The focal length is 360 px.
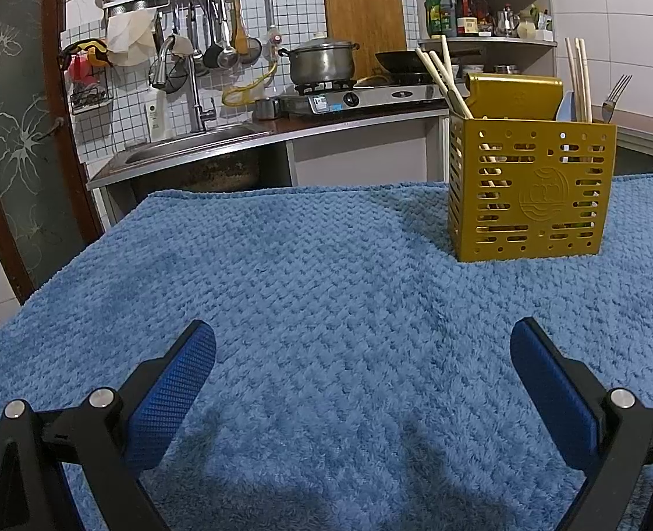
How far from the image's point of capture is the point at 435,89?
1.211 metres

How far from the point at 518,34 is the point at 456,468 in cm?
190.8

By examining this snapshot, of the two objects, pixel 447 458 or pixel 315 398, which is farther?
pixel 315 398

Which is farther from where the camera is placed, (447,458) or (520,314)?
(520,314)

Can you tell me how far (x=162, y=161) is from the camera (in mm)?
901

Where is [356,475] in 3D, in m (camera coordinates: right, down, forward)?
(0.012, 0.106, 0.157)

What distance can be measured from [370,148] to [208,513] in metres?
1.196

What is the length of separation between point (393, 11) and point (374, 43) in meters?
0.222

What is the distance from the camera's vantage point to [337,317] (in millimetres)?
269

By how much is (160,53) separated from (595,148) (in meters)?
1.262

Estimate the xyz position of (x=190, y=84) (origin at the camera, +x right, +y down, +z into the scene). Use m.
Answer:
(-0.545, -0.677, 1.190)

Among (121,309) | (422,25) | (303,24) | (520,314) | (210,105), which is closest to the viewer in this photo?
(520,314)

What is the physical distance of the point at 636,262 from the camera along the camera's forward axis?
0.253 m

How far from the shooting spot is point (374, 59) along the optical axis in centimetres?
152.2

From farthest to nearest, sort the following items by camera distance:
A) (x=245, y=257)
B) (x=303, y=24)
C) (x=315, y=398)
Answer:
(x=303, y=24), (x=245, y=257), (x=315, y=398)

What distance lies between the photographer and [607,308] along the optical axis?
0.707 feet

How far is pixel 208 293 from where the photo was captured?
0.313 metres

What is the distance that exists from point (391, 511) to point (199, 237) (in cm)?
35.5

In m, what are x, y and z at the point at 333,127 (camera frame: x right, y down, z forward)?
(0.016, -0.418, 1.041)

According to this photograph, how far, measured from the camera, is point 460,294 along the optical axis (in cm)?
26.9

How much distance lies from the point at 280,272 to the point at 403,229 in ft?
0.458

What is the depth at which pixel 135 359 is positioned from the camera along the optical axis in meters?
0.242

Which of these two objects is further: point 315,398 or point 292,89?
point 292,89
